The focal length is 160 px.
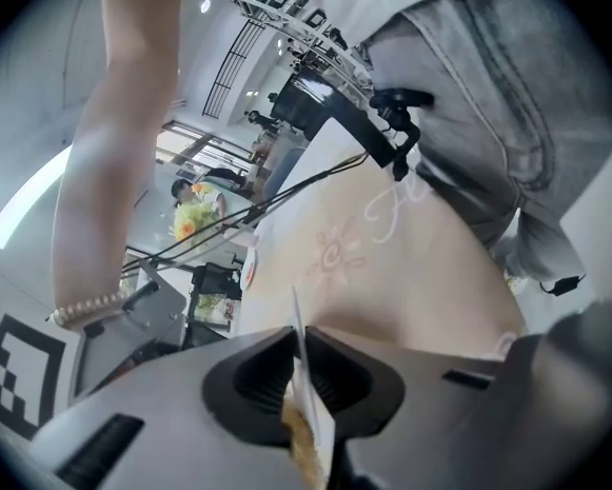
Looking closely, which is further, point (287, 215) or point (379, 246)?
point (287, 215)

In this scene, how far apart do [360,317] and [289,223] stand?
0.944 ft

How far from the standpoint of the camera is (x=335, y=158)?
299mm

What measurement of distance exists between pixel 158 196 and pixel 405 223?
11.700 feet

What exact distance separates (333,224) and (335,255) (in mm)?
52

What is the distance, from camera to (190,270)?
7.564 feet

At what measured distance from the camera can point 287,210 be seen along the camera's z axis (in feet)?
1.419

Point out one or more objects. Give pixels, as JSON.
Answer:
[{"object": "sponge", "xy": [302, 451]}, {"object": "plate", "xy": [294, 320]}]

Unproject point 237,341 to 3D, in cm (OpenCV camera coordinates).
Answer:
(-3.8, 5.4, 7.6)

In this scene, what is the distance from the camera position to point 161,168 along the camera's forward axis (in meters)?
2.262

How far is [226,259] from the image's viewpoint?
2.299 metres

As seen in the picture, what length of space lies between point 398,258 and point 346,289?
0.077 m

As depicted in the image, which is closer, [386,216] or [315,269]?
[386,216]

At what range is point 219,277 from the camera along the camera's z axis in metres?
2.142

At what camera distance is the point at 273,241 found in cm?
46.2

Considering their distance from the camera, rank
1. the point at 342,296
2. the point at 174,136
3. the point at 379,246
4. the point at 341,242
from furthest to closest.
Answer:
1. the point at 174,136
2. the point at 341,242
3. the point at 342,296
4. the point at 379,246

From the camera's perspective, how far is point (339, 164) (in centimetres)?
28.1

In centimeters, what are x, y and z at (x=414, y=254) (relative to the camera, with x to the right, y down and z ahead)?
(10.4, 0.9, 13.7)
